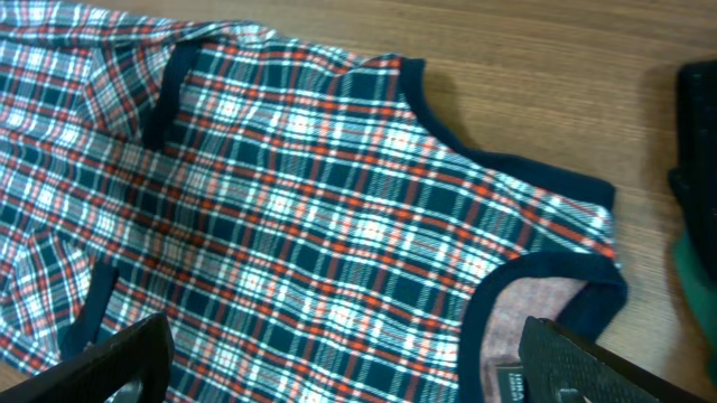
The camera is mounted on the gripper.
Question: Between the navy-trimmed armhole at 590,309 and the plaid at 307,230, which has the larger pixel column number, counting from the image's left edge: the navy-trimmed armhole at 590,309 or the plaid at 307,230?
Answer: The navy-trimmed armhole.

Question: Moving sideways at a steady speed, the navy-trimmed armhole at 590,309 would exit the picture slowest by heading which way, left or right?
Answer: Left.

